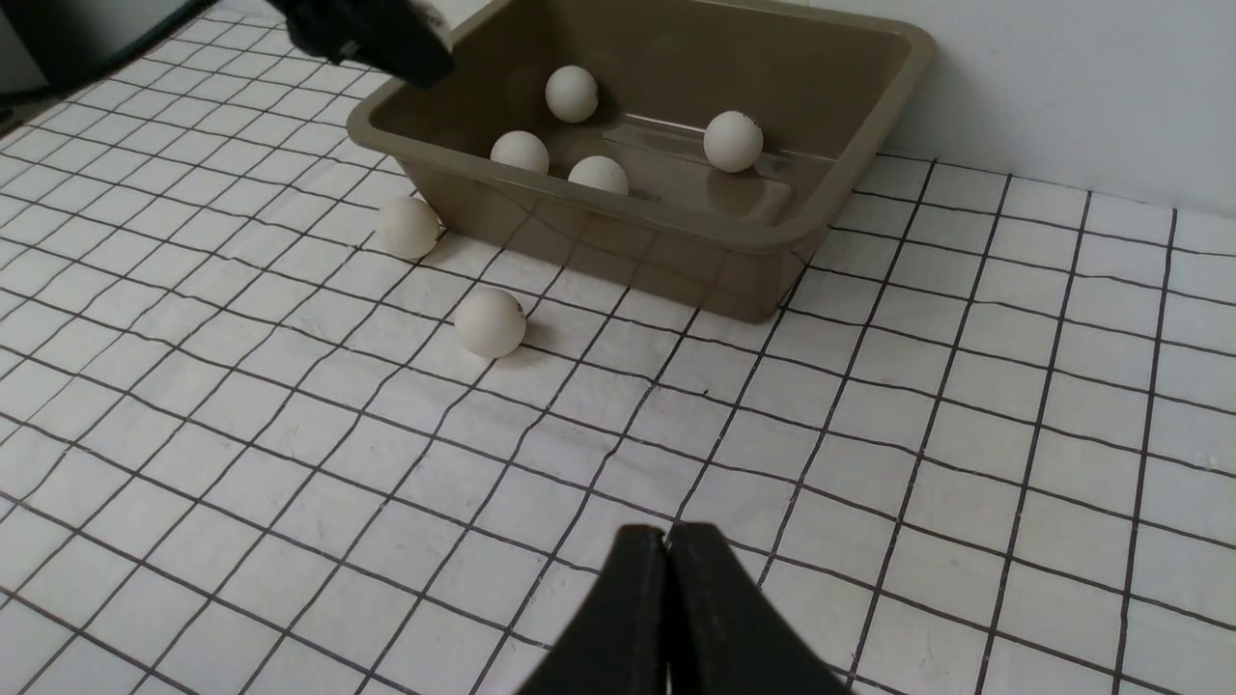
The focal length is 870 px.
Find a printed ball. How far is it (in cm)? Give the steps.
Location: (406, 218)
Edge pixels: (378, 218), (438, 238)
Size in pixels = √((438 - 378)² + (238 - 218)²) = 63 px
Actual size ≈ 3.9 cm
Depth = focal length · actual size / size in pixels = 870 · 3.9 / 63 = 53.9 cm
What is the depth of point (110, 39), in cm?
103.7
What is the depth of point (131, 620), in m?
0.428
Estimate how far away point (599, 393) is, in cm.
49.5
